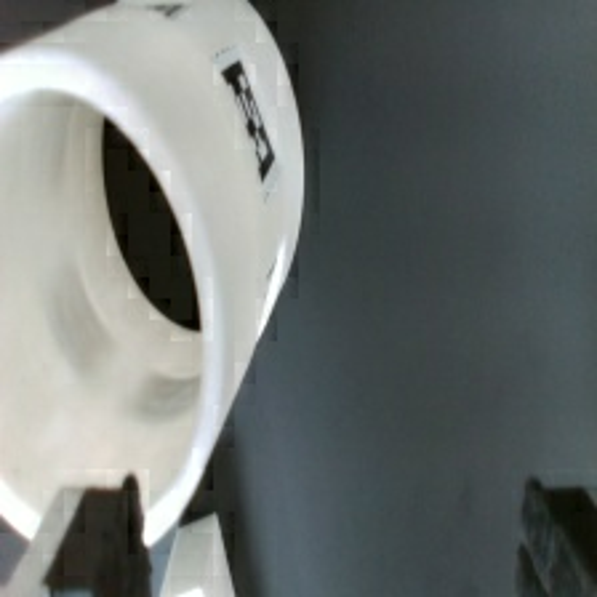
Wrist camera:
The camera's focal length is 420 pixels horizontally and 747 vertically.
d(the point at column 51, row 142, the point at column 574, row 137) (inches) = 8
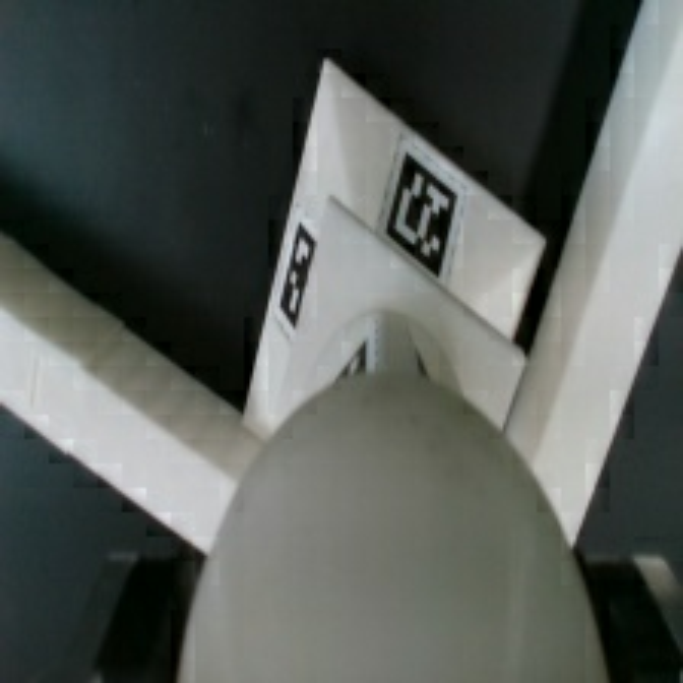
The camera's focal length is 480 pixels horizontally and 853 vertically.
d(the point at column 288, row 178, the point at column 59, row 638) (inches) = 7
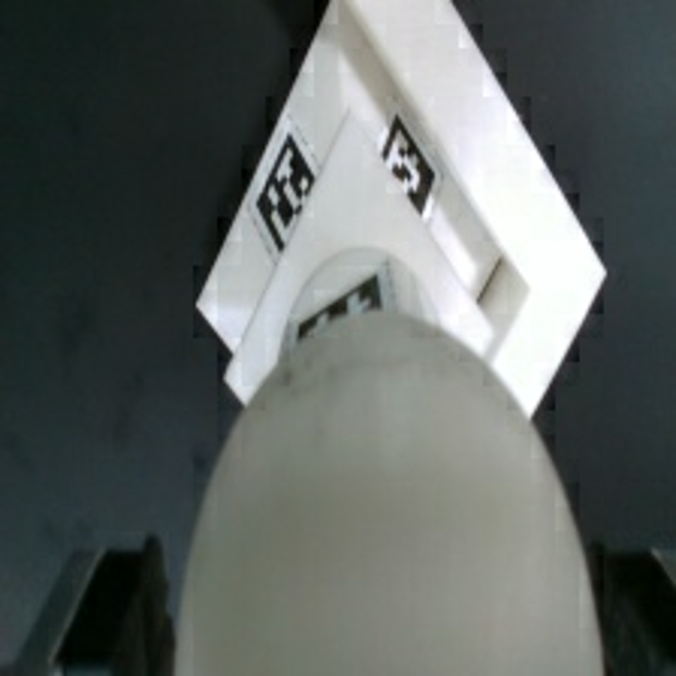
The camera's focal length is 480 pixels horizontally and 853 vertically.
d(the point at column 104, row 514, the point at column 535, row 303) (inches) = 7
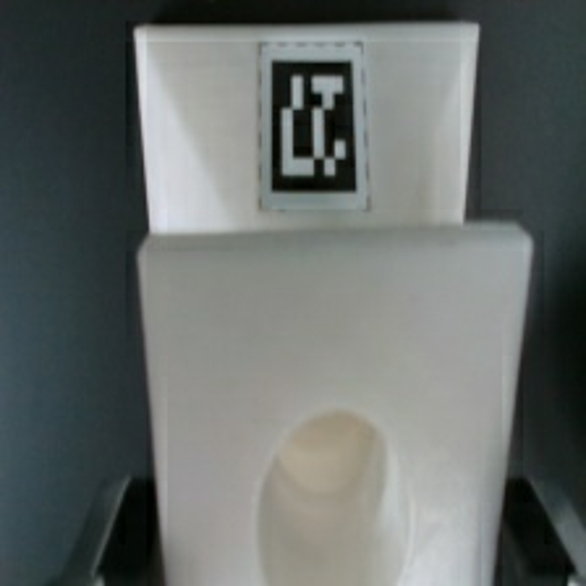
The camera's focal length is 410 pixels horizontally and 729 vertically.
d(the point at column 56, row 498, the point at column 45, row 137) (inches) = 3
